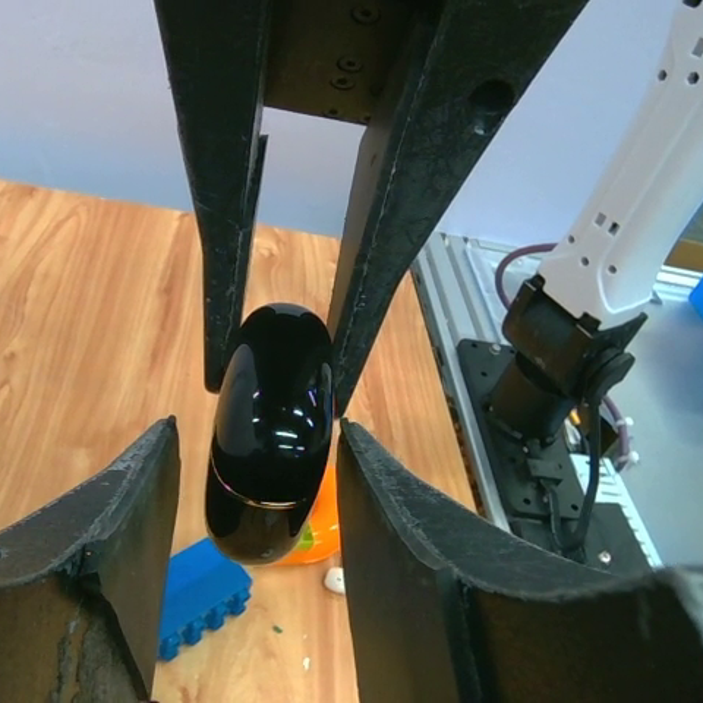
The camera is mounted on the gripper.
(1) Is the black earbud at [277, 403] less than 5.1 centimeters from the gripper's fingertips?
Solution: yes
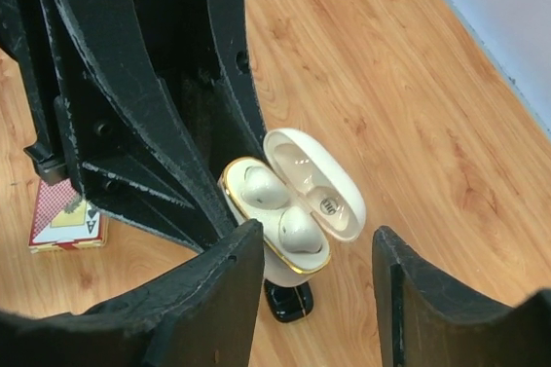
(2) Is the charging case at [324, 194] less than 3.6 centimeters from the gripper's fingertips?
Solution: yes
